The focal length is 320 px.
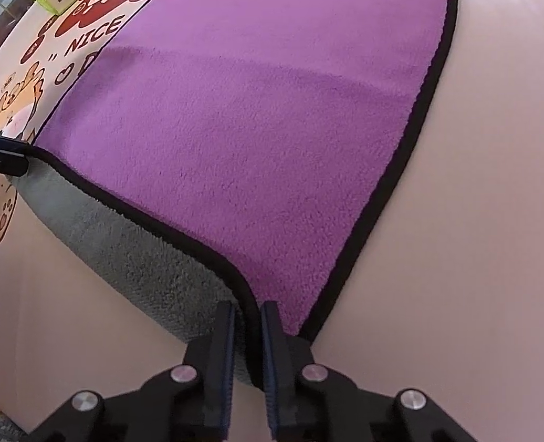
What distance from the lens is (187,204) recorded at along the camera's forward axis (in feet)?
0.532

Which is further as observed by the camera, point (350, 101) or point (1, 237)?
point (1, 237)

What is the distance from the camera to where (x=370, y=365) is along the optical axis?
0.119m

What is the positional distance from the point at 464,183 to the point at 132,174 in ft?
0.599

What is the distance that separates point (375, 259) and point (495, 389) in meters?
0.083

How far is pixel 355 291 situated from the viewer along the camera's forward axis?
13.1 cm

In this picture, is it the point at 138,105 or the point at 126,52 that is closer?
the point at 138,105

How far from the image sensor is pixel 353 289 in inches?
5.17

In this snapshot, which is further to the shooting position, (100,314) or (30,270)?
(30,270)

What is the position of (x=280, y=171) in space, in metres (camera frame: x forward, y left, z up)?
(0.154, -0.004, 0.024)

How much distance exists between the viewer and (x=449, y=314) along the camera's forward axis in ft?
0.382

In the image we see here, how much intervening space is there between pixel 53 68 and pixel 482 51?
0.432 m

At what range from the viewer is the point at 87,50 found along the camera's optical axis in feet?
0.901

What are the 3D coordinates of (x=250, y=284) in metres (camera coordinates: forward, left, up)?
(0.140, 0.009, -0.028)

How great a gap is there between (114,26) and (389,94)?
30.1cm

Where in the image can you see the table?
(533,180)

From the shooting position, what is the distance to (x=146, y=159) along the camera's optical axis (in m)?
0.182

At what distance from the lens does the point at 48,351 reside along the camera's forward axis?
164mm
